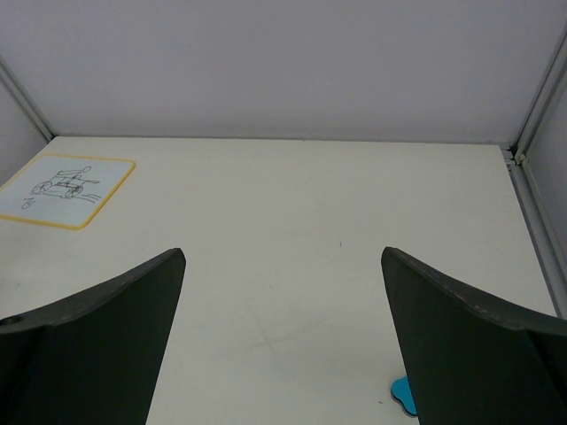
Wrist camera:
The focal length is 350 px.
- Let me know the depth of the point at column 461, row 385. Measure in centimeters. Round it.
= 8
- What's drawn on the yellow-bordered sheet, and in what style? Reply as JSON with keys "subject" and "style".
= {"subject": "vehicle", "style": "line drawing"}
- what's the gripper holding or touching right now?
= Nothing, it's empty.
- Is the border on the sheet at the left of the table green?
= No, it's yellow.
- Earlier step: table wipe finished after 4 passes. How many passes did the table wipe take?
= The table wipe took 4 passes.
